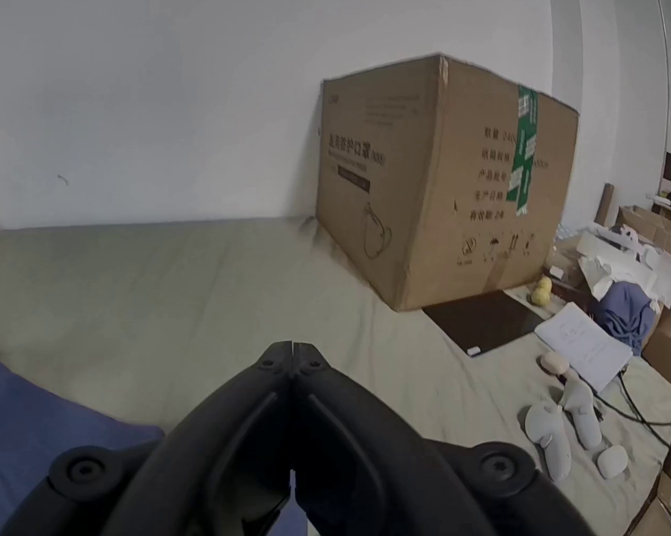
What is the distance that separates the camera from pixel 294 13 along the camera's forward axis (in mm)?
735

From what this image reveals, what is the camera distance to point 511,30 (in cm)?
100.6

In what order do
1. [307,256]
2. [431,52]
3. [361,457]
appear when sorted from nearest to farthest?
[361,457], [307,256], [431,52]

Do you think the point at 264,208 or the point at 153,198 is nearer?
the point at 153,198

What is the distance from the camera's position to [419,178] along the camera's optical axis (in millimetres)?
509

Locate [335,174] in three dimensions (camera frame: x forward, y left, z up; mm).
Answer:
(891, -3, 285)

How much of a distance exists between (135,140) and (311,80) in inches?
24.72

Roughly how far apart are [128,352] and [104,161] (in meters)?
0.733

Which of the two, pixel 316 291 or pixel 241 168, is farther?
pixel 241 168

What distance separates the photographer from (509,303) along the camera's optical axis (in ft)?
2.229

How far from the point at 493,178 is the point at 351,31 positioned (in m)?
0.742

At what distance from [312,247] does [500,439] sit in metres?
0.659

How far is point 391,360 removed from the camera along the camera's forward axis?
0.487 meters

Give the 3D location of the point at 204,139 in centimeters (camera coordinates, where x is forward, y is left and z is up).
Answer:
(84.4, 41.9, 41.0)

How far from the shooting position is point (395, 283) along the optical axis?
0.621 metres

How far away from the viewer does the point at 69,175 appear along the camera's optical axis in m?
0.707

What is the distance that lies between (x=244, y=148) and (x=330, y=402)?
0.981 meters

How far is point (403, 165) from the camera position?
55.1cm

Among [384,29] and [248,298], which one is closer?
[248,298]

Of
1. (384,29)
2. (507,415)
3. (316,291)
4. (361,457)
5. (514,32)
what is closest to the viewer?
(361,457)

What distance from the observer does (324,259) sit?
79.5 centimetres

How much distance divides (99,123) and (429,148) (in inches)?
38.25

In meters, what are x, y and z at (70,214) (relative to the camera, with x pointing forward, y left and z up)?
(0.766, 0.927, 0.156)
